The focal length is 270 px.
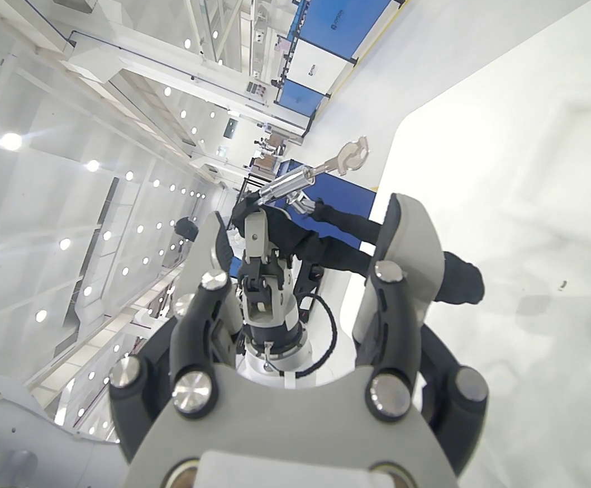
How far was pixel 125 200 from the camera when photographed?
5796 millimetres

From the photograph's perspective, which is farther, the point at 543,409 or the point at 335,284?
the point at 335,284

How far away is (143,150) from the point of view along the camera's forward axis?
6096 mm

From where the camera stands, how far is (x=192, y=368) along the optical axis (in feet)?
0.24

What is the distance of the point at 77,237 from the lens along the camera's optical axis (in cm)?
499.2

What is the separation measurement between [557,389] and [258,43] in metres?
8.05

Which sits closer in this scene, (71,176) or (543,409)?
(543,409)

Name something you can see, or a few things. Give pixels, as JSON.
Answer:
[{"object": "lock", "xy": [284, 185]}, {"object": "key", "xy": [351, 154]}]

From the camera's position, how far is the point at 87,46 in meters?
3.54

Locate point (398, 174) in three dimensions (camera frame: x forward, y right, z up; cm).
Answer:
(65.0, 25.2, 17.1)

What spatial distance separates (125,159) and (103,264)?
2.44m

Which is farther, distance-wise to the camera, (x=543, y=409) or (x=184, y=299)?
(x=543, y=409)

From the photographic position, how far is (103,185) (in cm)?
516.4

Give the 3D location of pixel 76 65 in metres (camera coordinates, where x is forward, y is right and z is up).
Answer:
(3.467, -3.323, 2.682)

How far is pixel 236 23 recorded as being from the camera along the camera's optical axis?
228.94 inches

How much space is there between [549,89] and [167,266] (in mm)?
9294

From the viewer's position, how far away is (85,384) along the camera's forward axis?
18.997 ft

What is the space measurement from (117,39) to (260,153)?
3.88 m
